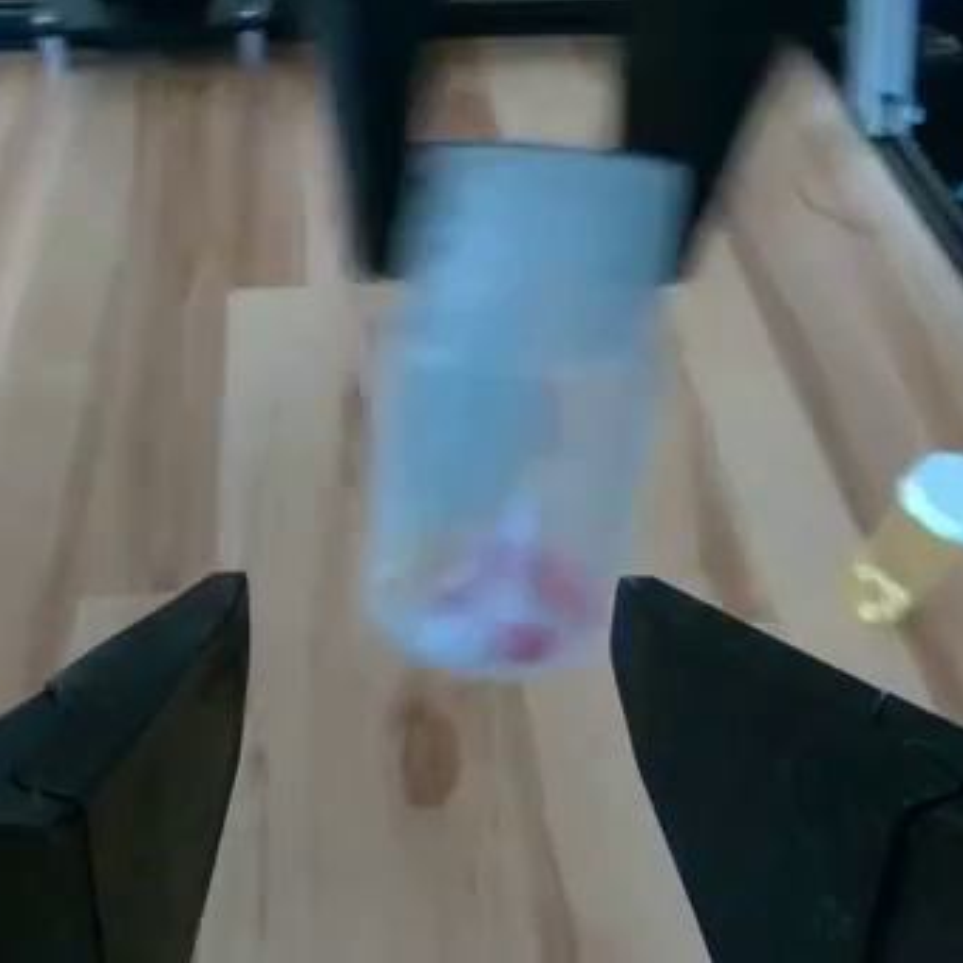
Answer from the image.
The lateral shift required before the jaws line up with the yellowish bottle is 15.0 centimeters right.
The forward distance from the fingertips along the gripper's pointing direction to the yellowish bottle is 13.2 centimeters.
